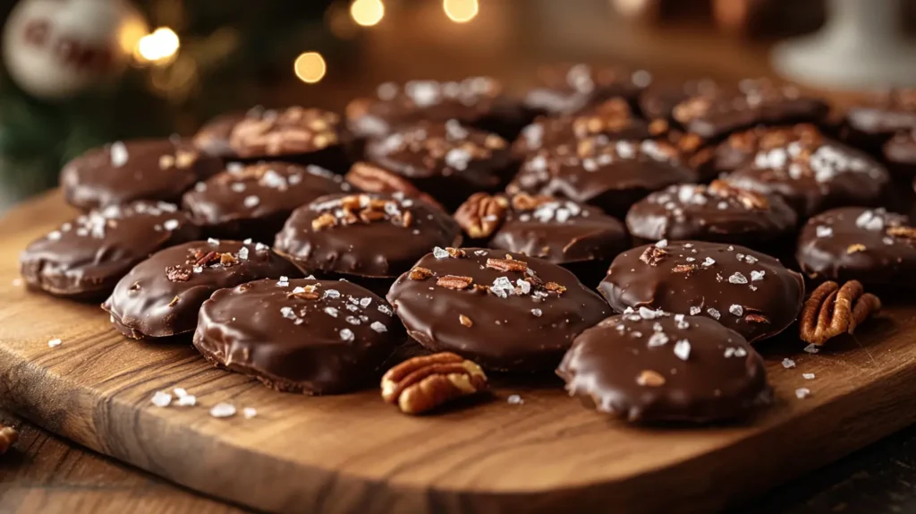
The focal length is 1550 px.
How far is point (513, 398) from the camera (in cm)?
41.9
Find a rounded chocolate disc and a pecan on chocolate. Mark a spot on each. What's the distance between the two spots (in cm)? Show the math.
Rounded chocolate disc: at (496, 307), depth ≈ 43.5 cm
Pecan on chocolate: at (431, 381), depth ≈ 41.1 cm
Difference in the image plane ≈ 2.6 cm
Depth difference = 43.5 − 41.1 = 2.4 cm
Straight-line distance = √(difference in the image plane² + depth difference²) = √(2.6² + 2.4²) = 3.5 cm
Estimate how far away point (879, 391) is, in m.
0.427
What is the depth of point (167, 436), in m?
0.411
